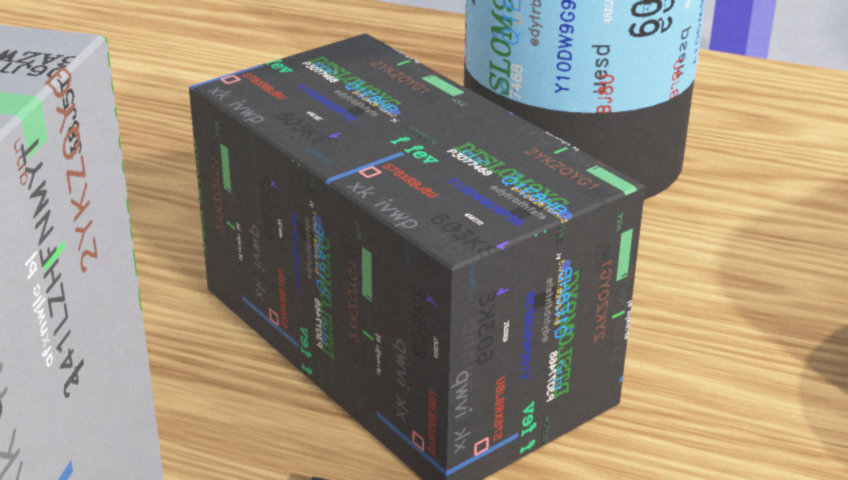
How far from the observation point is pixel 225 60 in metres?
0.59

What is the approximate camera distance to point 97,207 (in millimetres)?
214

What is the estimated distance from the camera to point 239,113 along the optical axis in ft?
1.25

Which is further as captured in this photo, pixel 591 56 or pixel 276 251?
pixel 591 56

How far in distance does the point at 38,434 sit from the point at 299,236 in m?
0.17

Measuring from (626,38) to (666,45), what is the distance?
0.02 metres

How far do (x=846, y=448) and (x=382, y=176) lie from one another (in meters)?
0.15

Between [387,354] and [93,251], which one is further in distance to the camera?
[387,354]

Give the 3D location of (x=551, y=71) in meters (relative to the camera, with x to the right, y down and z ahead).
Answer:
(0.045, -0.059, 0.459)

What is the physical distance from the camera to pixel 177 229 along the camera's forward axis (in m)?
0.47

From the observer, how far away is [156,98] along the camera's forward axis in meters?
0.56

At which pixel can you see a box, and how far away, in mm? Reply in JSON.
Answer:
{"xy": [417, 251], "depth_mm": 325}

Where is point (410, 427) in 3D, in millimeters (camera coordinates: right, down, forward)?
(-4, 51, 358)

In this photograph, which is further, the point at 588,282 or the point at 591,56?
the point at 591,56

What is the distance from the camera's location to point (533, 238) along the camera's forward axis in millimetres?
330

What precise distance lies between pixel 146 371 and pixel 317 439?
0.14m

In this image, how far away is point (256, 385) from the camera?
39.7 cm

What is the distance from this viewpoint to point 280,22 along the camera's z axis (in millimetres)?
630
